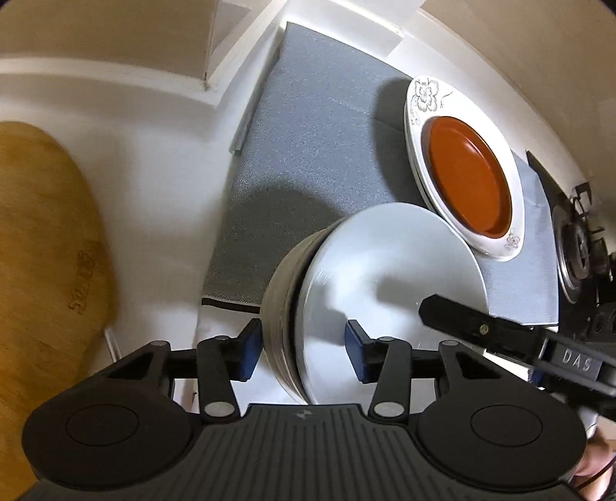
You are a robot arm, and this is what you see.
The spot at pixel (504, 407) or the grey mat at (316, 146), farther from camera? The farther one is the grey mat at (316, 146).
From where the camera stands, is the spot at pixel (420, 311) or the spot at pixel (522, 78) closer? The spot at pixel (420, 311) is closest.
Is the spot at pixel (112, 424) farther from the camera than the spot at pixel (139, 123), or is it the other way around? the spot at pixel (139, 123)
